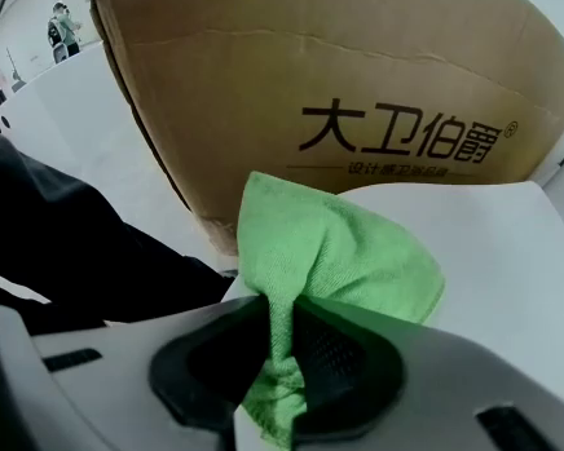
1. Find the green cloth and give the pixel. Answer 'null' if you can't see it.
(x=331, y=253)
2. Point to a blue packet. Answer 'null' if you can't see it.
null
